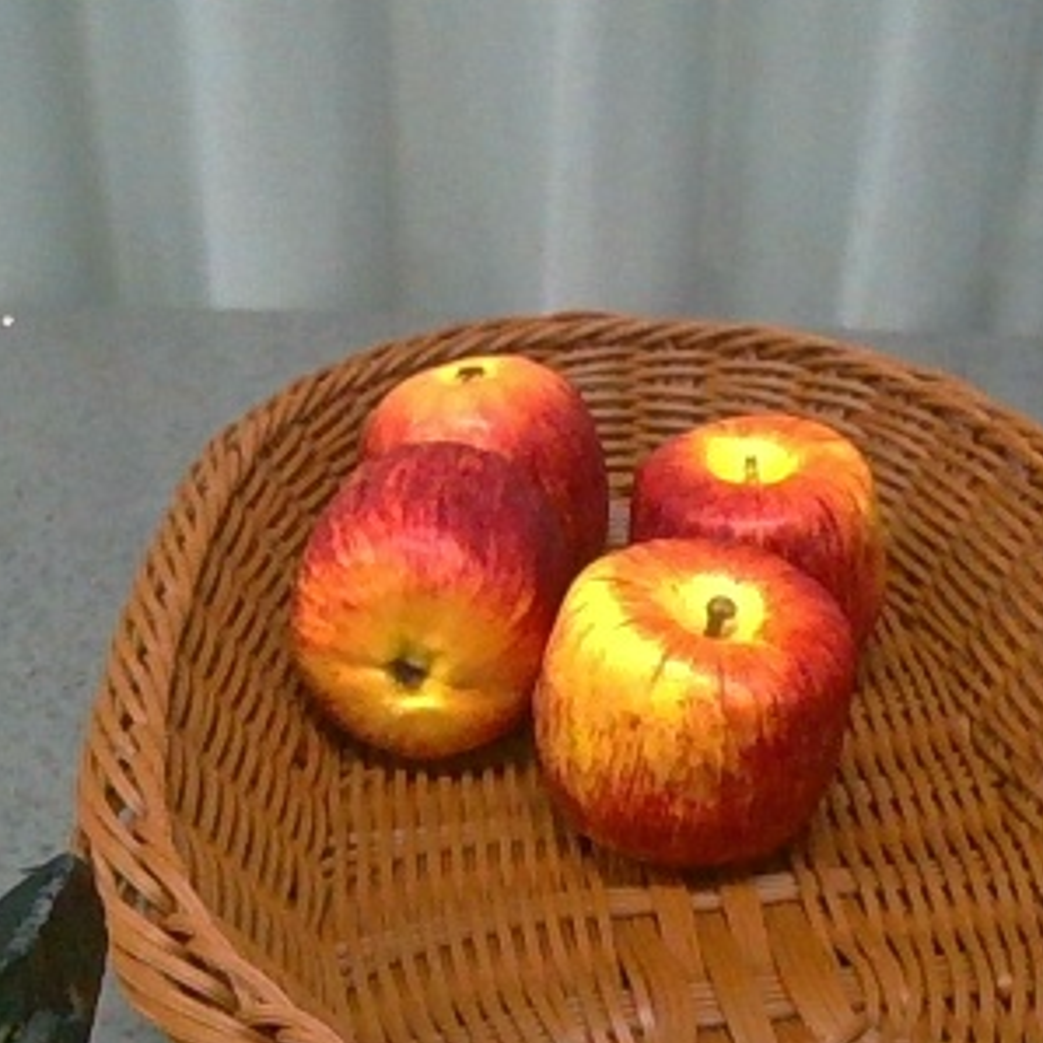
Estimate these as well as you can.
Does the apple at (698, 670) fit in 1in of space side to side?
no
